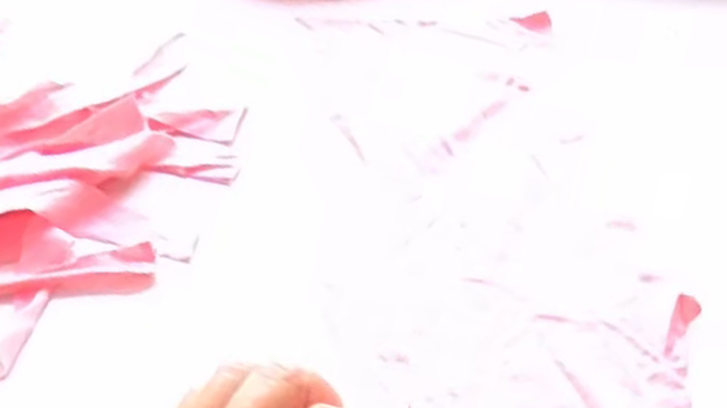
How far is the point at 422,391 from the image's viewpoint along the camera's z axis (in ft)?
1.146

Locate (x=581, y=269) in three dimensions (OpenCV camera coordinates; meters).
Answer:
(0.099, 0.030, 0.404)

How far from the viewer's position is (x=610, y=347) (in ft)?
1.220

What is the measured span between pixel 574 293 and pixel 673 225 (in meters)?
0.073

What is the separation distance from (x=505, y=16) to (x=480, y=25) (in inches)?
0.73

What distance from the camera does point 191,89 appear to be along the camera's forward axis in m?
0.484

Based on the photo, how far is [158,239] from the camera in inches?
15.77

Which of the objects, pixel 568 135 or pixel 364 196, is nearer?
pixel 364 196

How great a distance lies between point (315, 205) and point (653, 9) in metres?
0.295

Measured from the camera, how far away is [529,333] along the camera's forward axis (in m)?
0.374

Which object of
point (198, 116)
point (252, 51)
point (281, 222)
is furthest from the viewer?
point (252, 51)

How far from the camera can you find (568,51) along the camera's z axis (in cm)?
53.3

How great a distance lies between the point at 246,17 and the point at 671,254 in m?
0.282

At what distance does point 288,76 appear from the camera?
49.6 centimetres

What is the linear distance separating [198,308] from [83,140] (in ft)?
0.368

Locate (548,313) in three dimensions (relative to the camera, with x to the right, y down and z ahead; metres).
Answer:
(0.079, 0.047, 0.384)

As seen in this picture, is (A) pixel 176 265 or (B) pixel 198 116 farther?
(B) pixel 198 116

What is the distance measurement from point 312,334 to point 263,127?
0.137 m

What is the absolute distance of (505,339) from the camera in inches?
14.62

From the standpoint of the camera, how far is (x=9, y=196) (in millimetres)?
395

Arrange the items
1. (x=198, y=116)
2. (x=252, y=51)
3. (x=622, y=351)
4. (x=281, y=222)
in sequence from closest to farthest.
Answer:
(x=622, y=351)
(x=281, y=222)
(x=198, y=116)
(x=252, y=51)

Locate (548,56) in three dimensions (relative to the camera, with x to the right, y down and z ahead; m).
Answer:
(0.108, -0.086, 0.528)

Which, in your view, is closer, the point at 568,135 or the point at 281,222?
the point at 281,222
